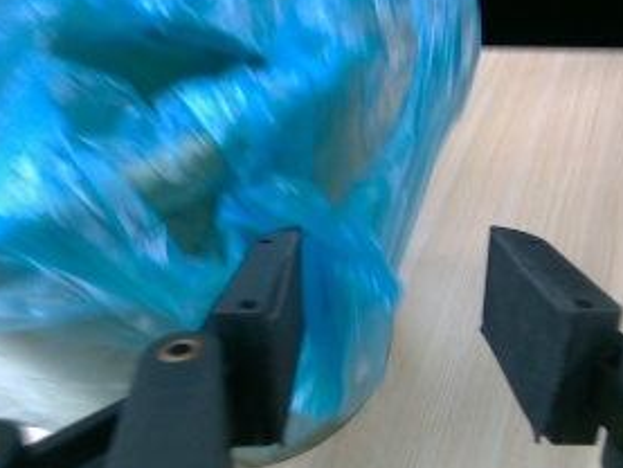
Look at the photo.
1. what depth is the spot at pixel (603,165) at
13.9 inches
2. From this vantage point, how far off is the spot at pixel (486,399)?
10.0 inches
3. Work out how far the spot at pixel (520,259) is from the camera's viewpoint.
3.4 inches
